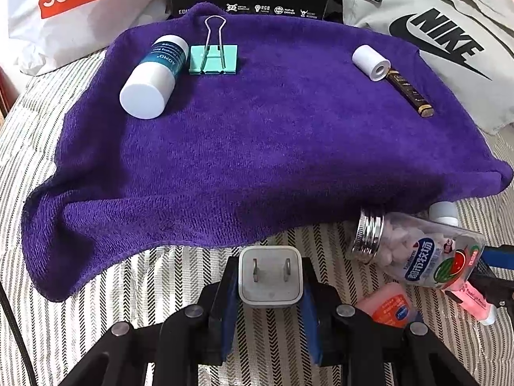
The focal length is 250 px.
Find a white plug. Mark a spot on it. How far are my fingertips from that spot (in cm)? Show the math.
Where the fingertips would meet: pixel (268, 266), depth ≈ 13.1 cm
White plug: pixel (270, 272), depth ≈ 9.9 cm
Ahead = object depth - fingertip depth = 9.9 - 13.1 = -3.2 cm
Right of the fingertips ≈ 0.1 cm
Down from the fingertips ≈ -0.6 cm
Total distance = sqrt(ahead^2 + right^2 + down^2) = sqrt((-3.2)^2 + 0.1^2 + (-0.6)^2) = 3.3 cm
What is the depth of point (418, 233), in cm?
10.6
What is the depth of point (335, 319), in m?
0.073
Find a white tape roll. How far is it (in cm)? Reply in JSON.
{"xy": [366, 57], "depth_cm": 20.2}
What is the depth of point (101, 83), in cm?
13.9
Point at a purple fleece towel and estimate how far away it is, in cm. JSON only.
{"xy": [266, 149], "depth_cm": 15.8}
